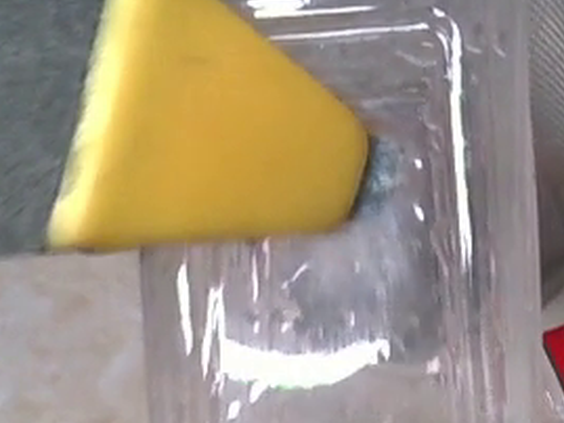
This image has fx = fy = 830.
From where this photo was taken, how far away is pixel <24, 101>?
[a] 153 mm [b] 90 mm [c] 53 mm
b
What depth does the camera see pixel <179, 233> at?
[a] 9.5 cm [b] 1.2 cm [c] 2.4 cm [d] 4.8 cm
a
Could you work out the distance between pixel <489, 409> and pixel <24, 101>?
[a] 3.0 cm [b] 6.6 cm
b
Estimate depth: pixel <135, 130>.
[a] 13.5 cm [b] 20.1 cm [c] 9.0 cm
c
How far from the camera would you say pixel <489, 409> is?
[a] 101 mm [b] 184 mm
a
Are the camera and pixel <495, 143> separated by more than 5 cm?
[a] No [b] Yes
b
